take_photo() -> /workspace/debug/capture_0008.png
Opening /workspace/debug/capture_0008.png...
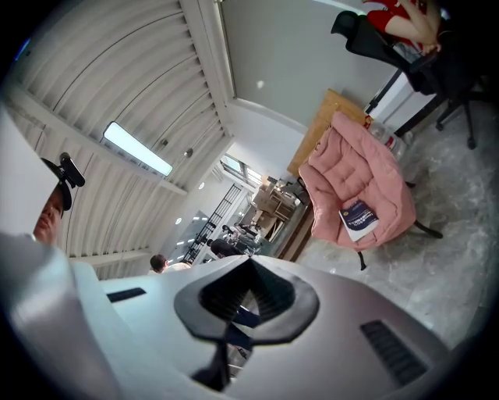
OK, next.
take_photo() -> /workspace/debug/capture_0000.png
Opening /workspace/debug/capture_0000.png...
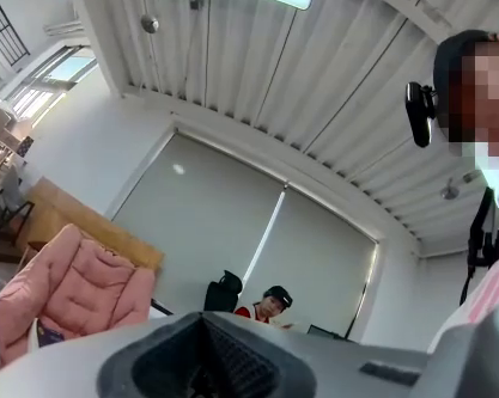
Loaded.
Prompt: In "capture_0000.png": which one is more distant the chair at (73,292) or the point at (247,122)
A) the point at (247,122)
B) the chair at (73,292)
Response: A) the point at (247,122)

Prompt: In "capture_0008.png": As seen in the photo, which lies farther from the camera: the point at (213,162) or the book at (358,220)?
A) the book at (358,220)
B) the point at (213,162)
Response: B) the point at (213,162)

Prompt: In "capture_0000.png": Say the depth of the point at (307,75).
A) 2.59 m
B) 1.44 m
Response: B) 1.44 m

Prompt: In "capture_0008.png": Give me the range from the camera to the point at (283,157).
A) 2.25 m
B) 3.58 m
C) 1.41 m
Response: A) 2.25 m

